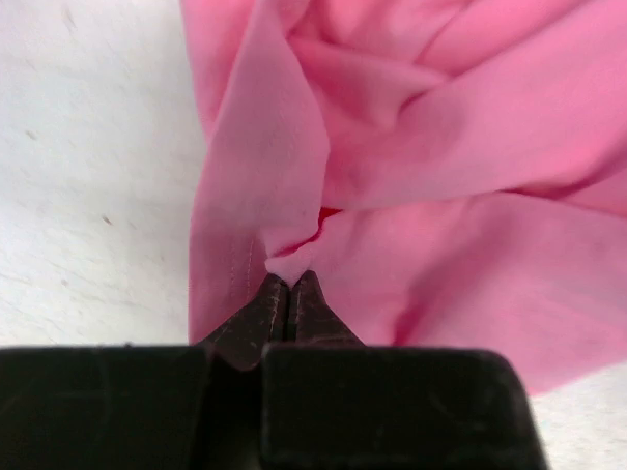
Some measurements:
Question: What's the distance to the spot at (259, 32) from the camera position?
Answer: Seen from the camera, the spot at (259, 32) lies at a depth of 127 millimetres.

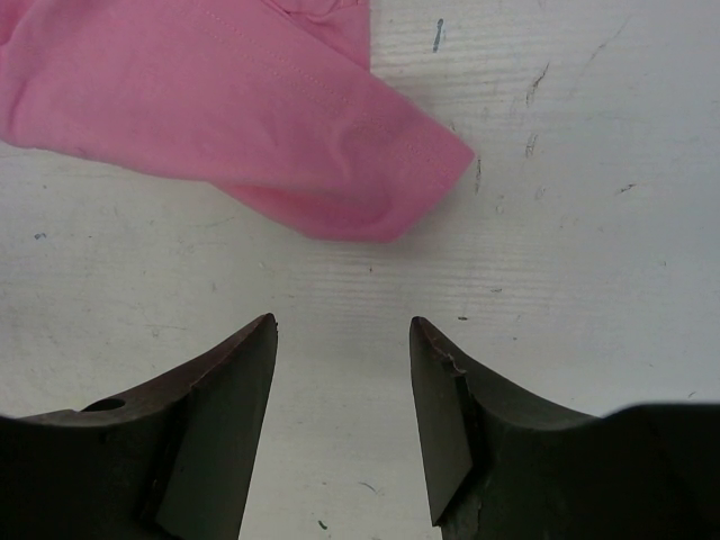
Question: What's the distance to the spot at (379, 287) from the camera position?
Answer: Seen from the camera, the spot at (379, 287) lies at a depth of 218 millimetres.

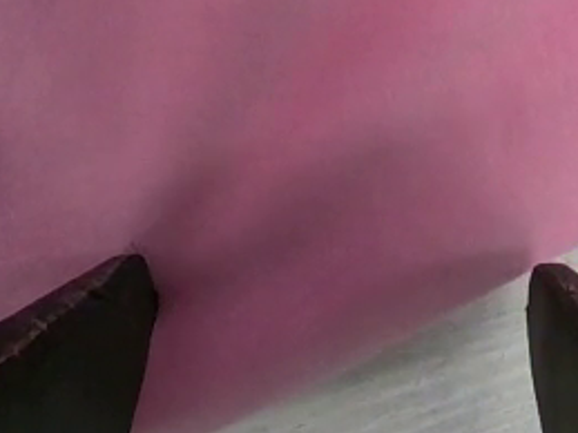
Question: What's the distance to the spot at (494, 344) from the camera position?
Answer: Seen from the camera, the spot at (494, 344) lies at a depth of 170 millimetres.

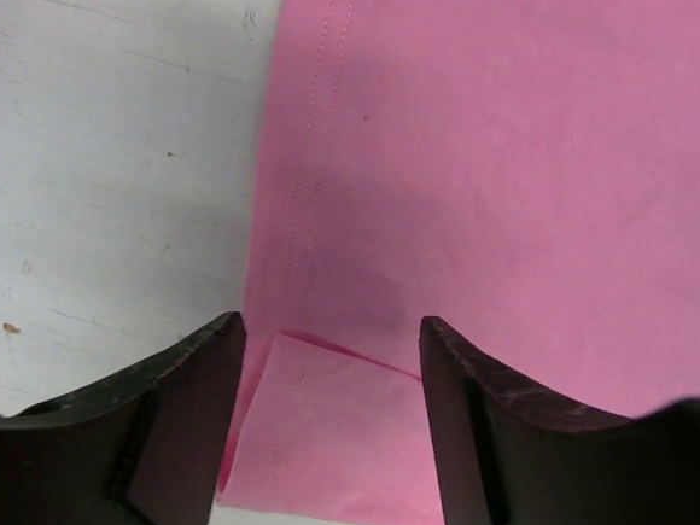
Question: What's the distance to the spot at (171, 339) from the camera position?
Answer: Seen from the camera, the spot at (171, 339) lies at a depth of 186 millimetres.

